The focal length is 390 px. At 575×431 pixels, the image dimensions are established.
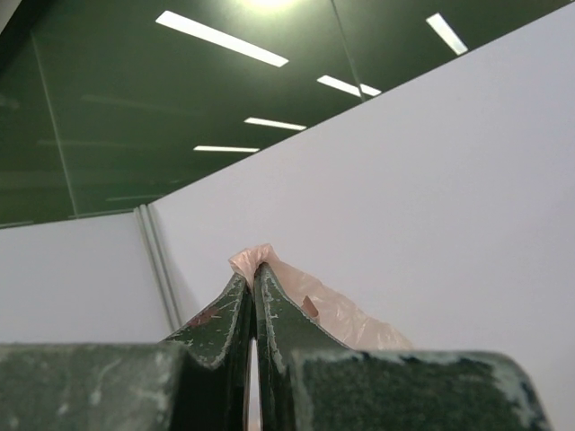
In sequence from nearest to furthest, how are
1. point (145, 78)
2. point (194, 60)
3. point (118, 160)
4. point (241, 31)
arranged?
1. point (241, 31)
2. point (194, 60)
3. point (145, 78)
4. point (118, 160)

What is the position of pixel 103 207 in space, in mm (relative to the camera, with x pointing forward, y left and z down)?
(1324, 646, -27)

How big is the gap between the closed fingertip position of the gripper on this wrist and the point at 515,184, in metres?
0.479

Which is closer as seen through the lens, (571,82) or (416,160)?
(571,82)

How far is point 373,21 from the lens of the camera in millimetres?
721

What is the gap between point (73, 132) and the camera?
1.367 meters

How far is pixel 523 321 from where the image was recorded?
527 mm

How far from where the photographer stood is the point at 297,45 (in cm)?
83.0

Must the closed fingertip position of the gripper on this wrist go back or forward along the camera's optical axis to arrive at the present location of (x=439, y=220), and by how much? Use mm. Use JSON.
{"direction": "forward", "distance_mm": 421}

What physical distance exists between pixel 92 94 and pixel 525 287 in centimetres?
132.0

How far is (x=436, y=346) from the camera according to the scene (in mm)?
594

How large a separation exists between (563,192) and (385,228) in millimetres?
228

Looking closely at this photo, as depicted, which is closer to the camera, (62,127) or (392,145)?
(392,145)

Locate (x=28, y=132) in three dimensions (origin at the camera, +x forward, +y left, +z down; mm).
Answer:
(1523, 1064, -341)

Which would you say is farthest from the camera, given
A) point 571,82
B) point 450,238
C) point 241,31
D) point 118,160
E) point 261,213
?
point 118,160

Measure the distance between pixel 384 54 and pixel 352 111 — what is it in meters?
0.171

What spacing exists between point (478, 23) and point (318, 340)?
0.701 m

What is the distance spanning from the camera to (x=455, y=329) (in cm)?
57.5

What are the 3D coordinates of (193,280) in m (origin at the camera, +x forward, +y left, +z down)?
(0.886, 0.218, 0.150)

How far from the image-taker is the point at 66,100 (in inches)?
53.52

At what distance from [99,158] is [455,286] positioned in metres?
1.193

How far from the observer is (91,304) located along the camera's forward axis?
31.27 inches

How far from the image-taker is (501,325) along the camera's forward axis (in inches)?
21.32

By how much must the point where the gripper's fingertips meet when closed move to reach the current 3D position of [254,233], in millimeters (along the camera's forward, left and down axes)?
(616, 53, 15)

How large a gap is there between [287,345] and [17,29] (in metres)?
1.745

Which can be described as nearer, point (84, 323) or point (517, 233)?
point (517, 233)

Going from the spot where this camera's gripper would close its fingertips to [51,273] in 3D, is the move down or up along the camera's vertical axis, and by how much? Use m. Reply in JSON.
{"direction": "down", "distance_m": 0.095}
